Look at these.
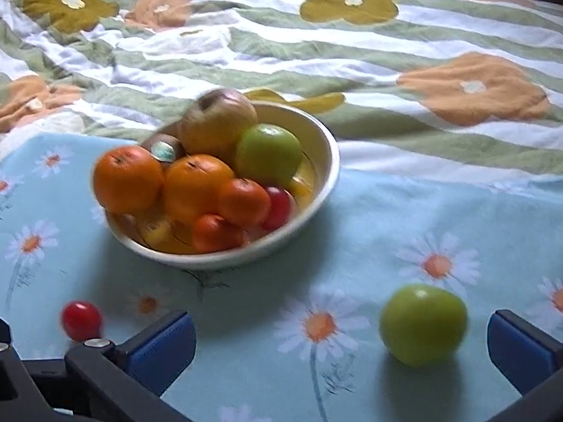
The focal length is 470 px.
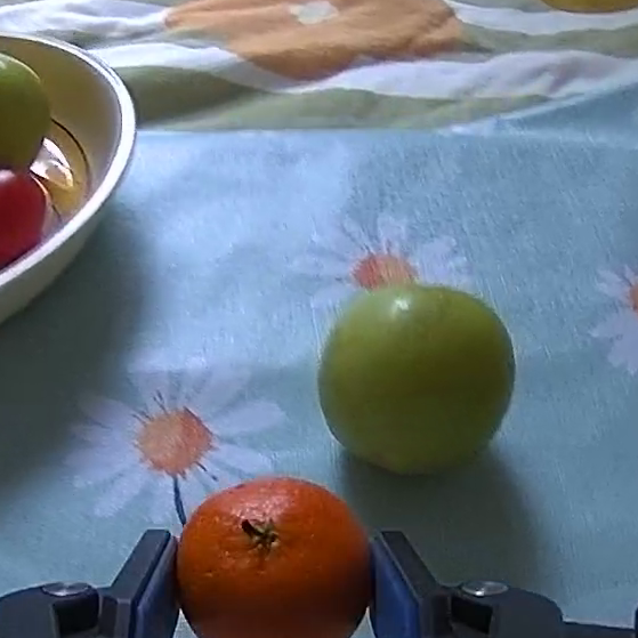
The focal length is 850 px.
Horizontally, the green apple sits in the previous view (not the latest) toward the right.
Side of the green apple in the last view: right.
